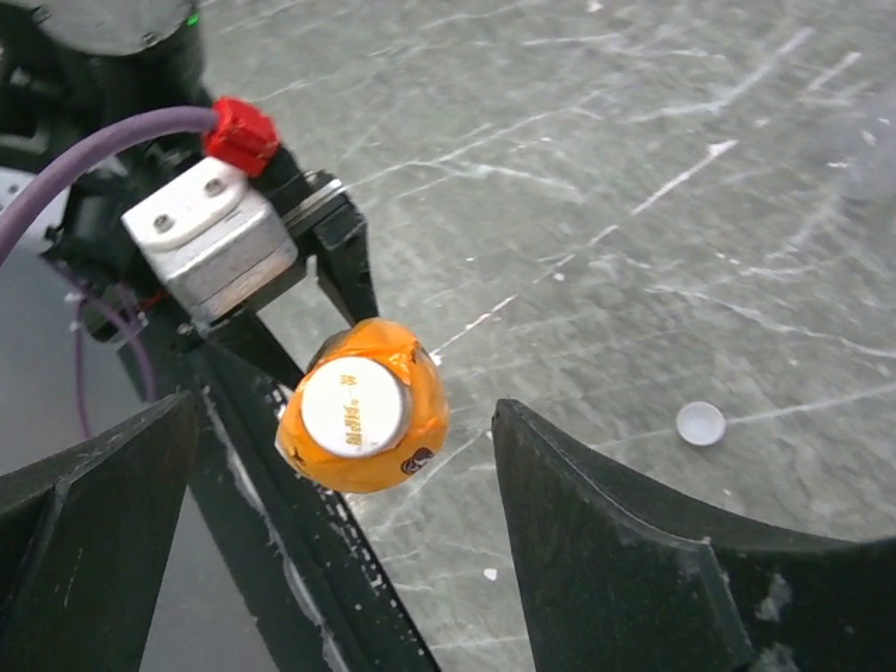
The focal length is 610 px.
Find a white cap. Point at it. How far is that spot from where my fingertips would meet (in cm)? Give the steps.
Where the fingertips would meet: pixel (341, 409), depth ≈ 14.9 cm
White cap: pixel (356, 406), depth ≈ 18.1 cm
Forward = object depth - fingertip depth = 18.1 - 14.9 = 3.2 cm
Right of the fingertips ≈ 0.3 cm
Down from the fingertips ≈ 0.3 cm
Distance = √(forward² + right² + down²) = √(3.2² + 0.3² + 0.3²) = 3.2 cm
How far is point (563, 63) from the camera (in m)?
0.55
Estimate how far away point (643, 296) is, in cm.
48.2
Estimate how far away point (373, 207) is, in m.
0.57
